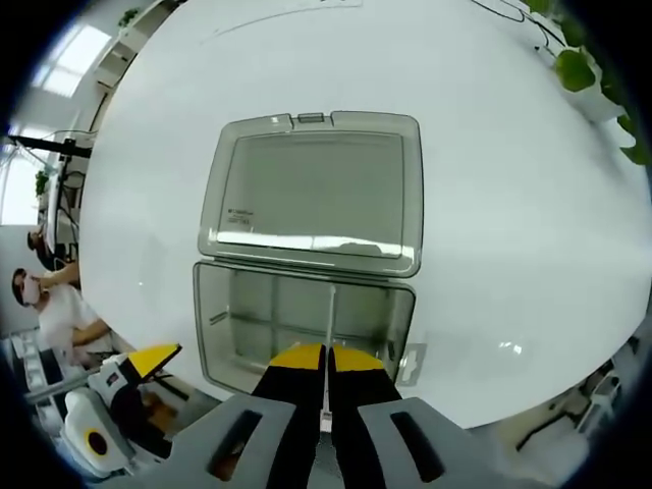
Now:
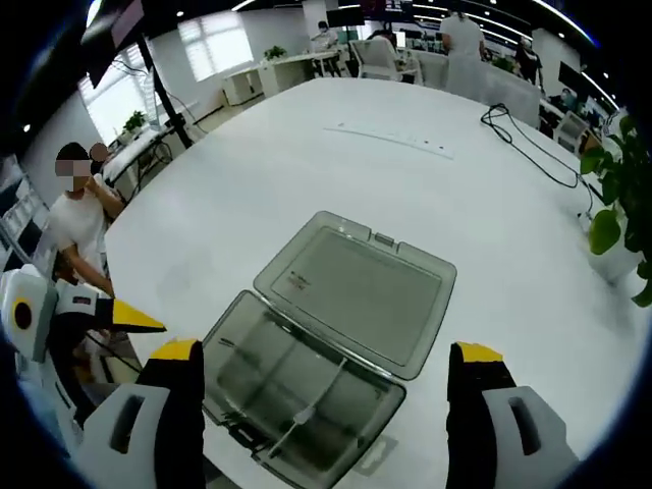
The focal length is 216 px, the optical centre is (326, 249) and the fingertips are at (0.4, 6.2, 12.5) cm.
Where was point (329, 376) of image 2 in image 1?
[327, 297]
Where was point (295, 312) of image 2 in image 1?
[256, 252]
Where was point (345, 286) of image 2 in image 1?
[292, 192]
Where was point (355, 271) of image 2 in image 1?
[294, 169]
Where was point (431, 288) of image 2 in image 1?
[393, 150]
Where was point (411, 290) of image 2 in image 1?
[369, 162]
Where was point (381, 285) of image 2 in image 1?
[331, 171]
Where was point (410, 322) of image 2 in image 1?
[384, 201]
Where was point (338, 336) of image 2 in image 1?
[313, 255]
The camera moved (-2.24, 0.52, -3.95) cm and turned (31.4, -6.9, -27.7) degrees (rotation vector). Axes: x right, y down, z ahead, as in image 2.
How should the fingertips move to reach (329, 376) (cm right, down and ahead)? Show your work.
Match in image 1: (327, 297)
Lens distortion: too large to triangulate
Estimated depth ≈ 16.9 cm
Right of the camera ≈ 0.2 cm
Down from the camera ≈ 11.4 cm
From the fingertips = (right, down, depth) - fingertips = (0.2, 11.4, 16.9) - (0.4, 6.2, 12.5) = (-0.2, 5.2, 4.4) cm
Between the fingers? no
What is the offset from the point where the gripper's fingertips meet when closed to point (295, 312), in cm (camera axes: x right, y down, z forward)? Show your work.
Match in image 1: (256, 252)
Lens distortion: small
Without the rotation = (256, 252) rotated by (-31.4, 6.9, 27.7) degrees = (253, 344)
Disparity in x = 253 - 295 = -42 px
Pixels from centre = 253 - 326 = -73 px
Depth = (focal length · move right - pixels from centre · move ahead) / disparity = (216 · (-2.24) - (-73) · (-3.95)) / (-42) = (-483.84 - 288.35) / (-42) = -772.19 / (-42) = 18.4 cm
Right of the camera ≈ -2.7 cm
Down from the camera ≈ 5.6 cm
From the fingertips = (right, down, depth) - fingertips = (-2.7, 5.6, 18.4) - (0.4, 6.2, 12.5) = (-3.1, -0.6, 5.9) cm
Between the fingers? no
